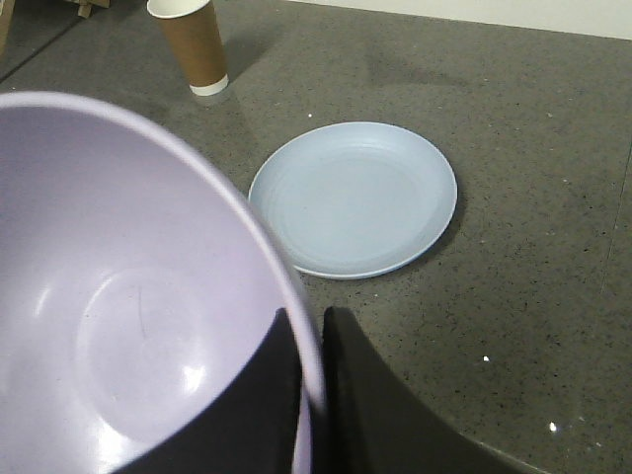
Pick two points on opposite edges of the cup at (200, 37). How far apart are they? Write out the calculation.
Real size ≈ 6.7 cm
Edges: (173, 52), (217, 28)
Size in pixels = √((217 − 173)² + (52 − 28)²) = 50 px
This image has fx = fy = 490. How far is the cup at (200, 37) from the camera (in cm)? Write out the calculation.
Distance = focal length × real size / size in pixels = 490 × 6.7 / 50 = 65.7 cm
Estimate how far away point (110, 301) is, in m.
0.16
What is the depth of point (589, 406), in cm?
37.1
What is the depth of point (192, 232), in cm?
14.6
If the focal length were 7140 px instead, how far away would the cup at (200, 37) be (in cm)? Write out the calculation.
Distance = focal length × real size / size in pixels = 7140 × 6.7 / 50 = 956.8 cm
